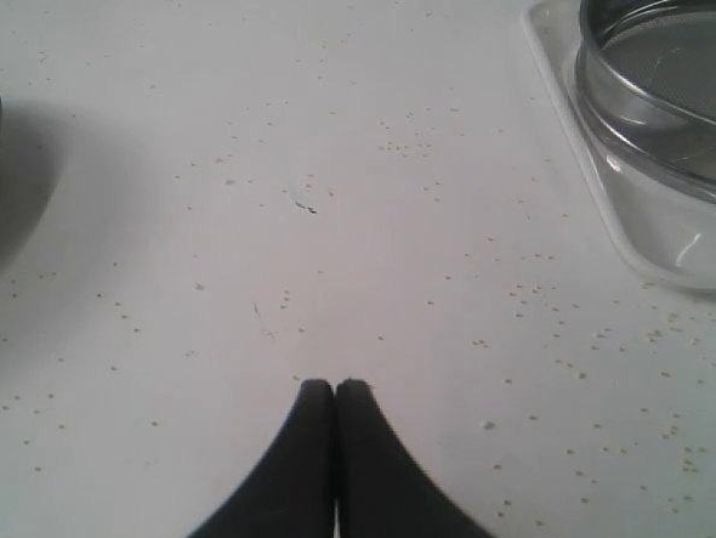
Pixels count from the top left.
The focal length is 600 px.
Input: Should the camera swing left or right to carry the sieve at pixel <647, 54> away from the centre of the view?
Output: left
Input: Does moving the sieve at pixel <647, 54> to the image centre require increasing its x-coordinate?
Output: no
